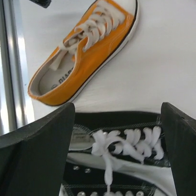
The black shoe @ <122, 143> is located 0.106 metres from the end effector's fingertips.
